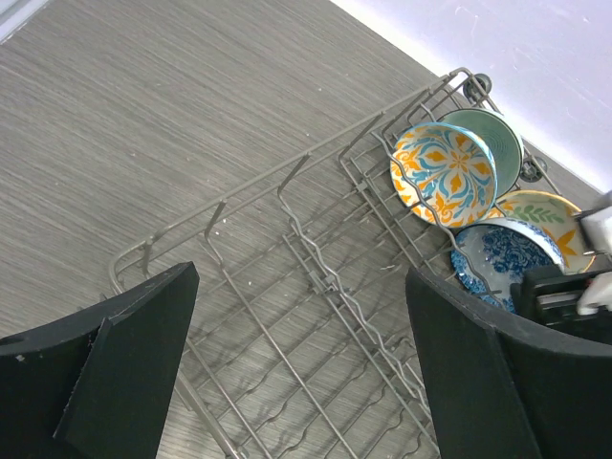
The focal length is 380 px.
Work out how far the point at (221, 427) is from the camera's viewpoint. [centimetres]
29cm
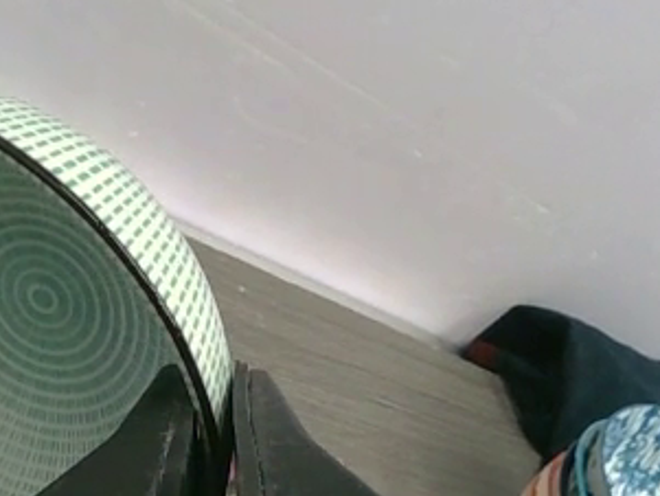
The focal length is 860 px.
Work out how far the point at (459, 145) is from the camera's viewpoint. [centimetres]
45cm
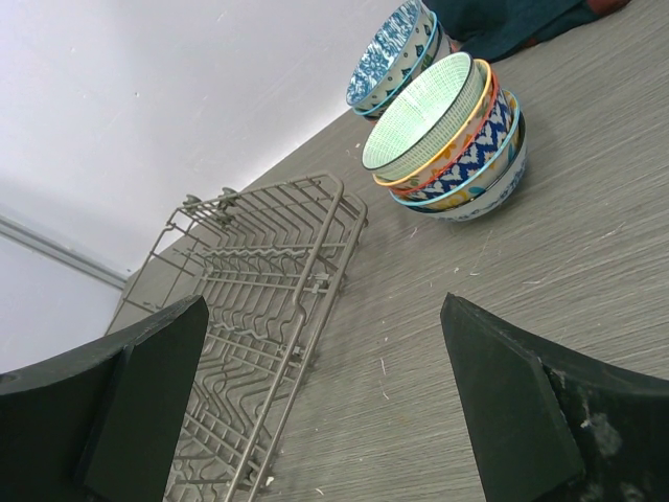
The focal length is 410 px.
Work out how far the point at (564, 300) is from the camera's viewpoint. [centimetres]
28cm
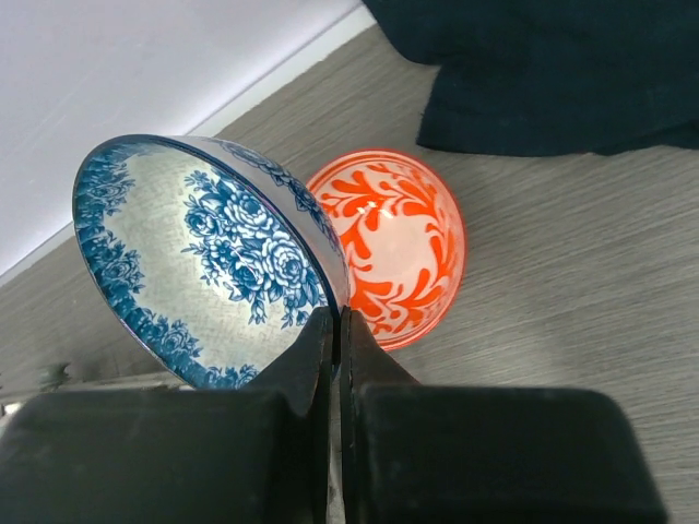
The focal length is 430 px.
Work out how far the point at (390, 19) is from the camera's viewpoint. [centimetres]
24cm
